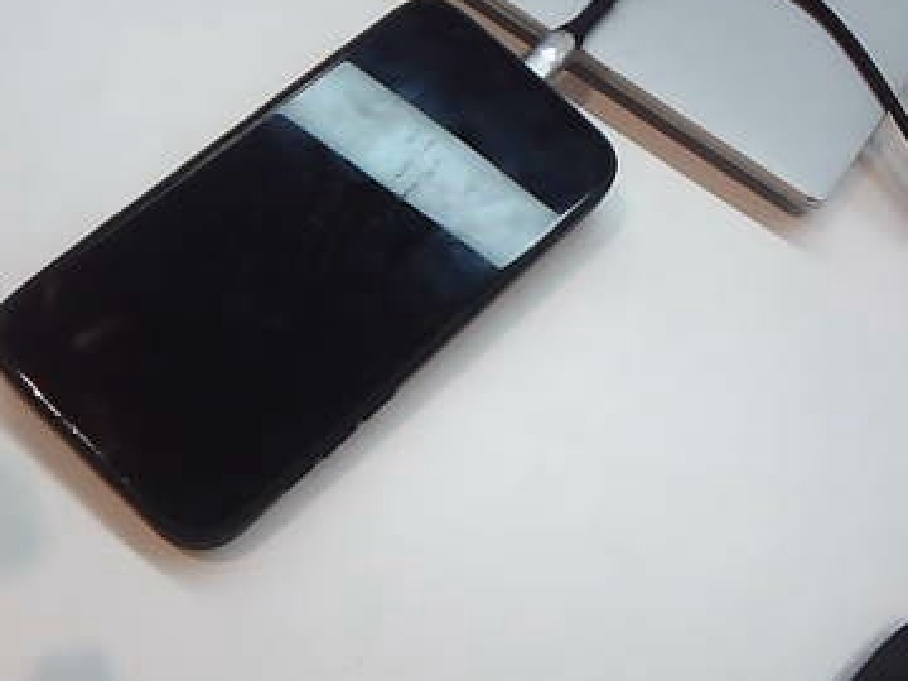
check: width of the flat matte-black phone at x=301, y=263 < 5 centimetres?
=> no
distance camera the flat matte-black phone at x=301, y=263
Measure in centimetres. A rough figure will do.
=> 30 centimetres
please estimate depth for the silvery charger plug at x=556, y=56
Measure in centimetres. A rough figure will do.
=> 33 centimetres
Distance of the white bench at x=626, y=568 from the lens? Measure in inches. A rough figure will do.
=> 11 inches
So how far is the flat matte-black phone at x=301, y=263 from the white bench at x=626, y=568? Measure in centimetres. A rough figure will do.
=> 11 centimetres
